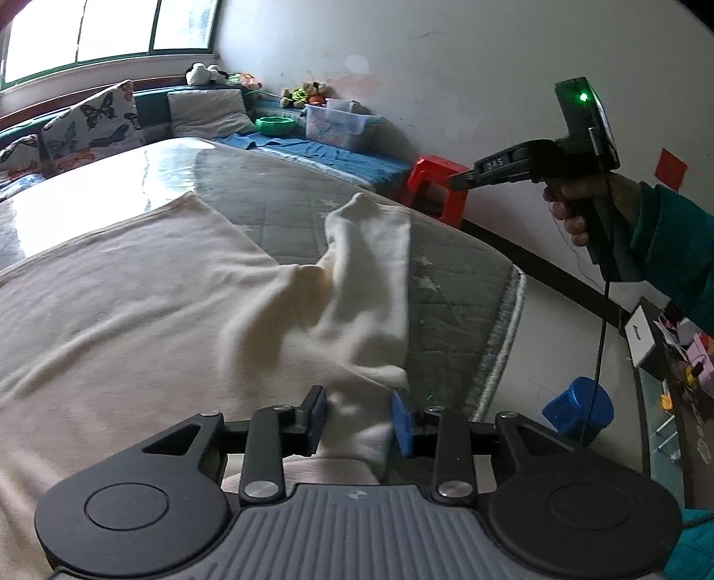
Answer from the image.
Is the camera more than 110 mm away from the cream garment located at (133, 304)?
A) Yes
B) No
A
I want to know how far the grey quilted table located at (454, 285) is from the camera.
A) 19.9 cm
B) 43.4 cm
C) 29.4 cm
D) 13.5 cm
C
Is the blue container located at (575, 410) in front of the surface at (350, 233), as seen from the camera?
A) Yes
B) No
B
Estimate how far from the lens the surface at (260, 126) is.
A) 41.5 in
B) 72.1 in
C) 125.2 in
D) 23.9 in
B
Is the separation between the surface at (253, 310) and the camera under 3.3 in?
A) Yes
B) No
B
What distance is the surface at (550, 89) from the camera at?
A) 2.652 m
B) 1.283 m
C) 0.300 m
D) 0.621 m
B
